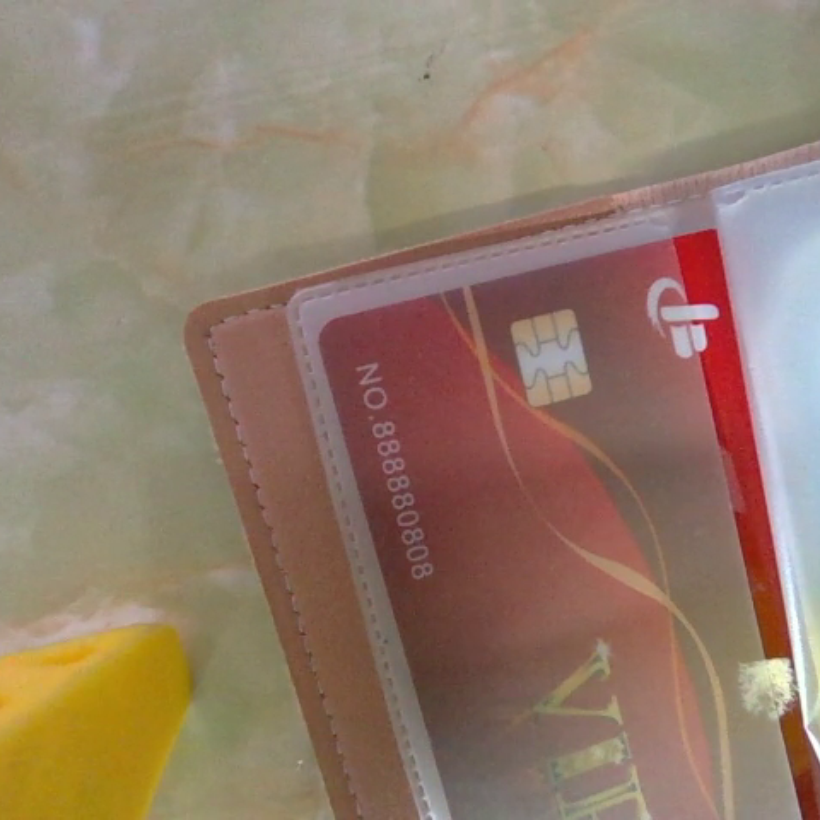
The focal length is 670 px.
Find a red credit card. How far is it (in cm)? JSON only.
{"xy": [516, 426], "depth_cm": 8.6}
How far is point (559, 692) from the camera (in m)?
0.09
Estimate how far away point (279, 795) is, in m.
0.10
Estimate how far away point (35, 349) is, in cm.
9.5
